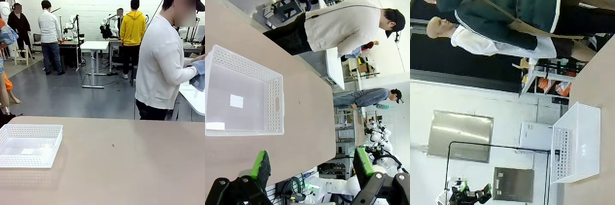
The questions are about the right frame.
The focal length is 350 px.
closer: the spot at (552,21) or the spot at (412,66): The spot at (552,21).
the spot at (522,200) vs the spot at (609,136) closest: The spot at (609,136).
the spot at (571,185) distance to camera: 4 ft.
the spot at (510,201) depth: 14 ft.
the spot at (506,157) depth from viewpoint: 15 ft.
